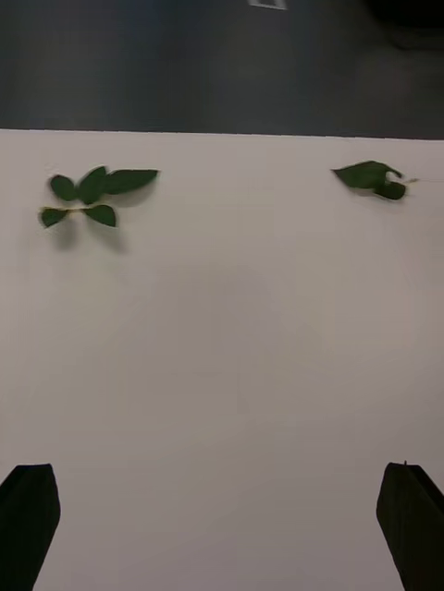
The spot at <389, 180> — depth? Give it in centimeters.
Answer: 50.7cm
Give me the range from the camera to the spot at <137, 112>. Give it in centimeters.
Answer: 151.1cm
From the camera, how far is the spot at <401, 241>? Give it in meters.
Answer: 0.487m
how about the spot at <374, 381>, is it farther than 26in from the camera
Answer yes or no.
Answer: no
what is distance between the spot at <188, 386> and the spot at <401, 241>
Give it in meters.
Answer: 0.347m
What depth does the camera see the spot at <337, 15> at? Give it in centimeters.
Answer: 213.0cm
